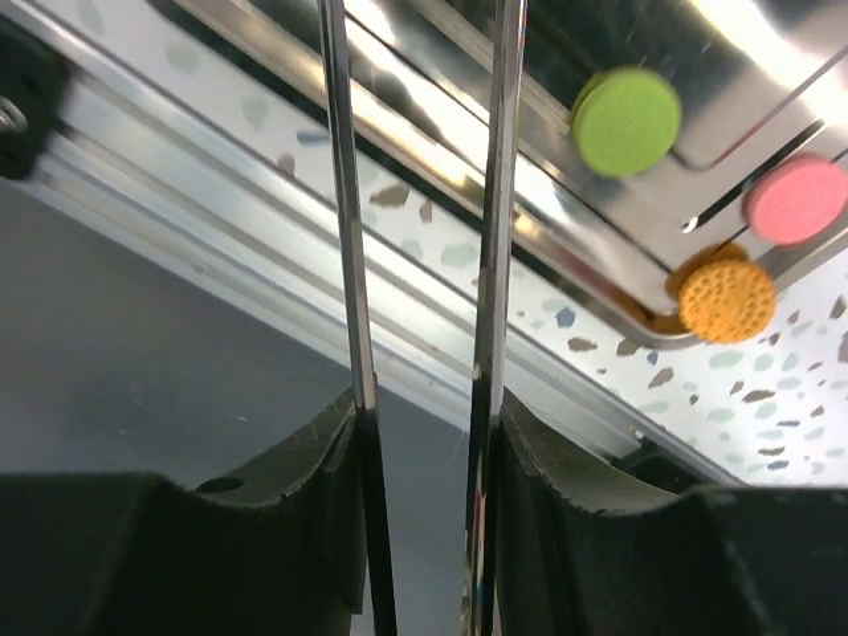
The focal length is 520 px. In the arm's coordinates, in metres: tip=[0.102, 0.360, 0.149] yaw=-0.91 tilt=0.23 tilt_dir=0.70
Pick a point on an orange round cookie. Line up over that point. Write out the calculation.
Orange round cookie: at (729, 298)
Where the gripper would land: (435, 200)
Error right in the image ≈ 0.158 m
Error up in the image ≈ -0.052 m
Image right, in the arm's axes = (cos(yaw), sin(yaw)) = (cos(-0.91), sin(-0.91)) = (0.614, -0.790)
Image up, in the arm's axes = (-sin(yaw), cos(yaw)) = (0.790, 0.614)
Move = error right × image right + error up × image up = 0.158 × (0.614, -0.790) + (-0.052) × (0.790, 0.614) = (0.056, -0.157) m
Goal = tip + move = (0.102, 0.360) + (0.056, -0.157) = (0.158, 0.203) m
Length of the move = √(0.056² + (-0.157)²) = 0.167 m
Lined up to begin with (within 0.02 m)? 0.167 ≥ 0.02, so no
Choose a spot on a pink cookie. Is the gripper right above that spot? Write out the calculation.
Pink cookie: at (802, 195)
Where the gripper would land: (435, 200)
Error right in the image ≈ 0.178 m
Error up in the image ≈ 0.005 m
Image right, in the arm's axes = (cos(yaw), sin(yaw)) = (cos(-0.91), sin(-0.91)) = (0.614, -0.790)
Image up, in the arm's axes = (-sin(yaw), cos(yaw)) = (0.790, 0.614)
Move = error right × image right + error up × image up = 0.178 × (0.614, -0.790) + 0.005 × (0.790, 0.614) = (0.113, -0.138) m
Goal = tip + move = (0.102, 0.360) + (0.113, -0.138) = (0.215, 0.222) m
Length of the move = √(0.113² + (-0.138)²) = 0.178 m
Lined up (within 0.02 m)? 0.178 ≥ 0.02, so no
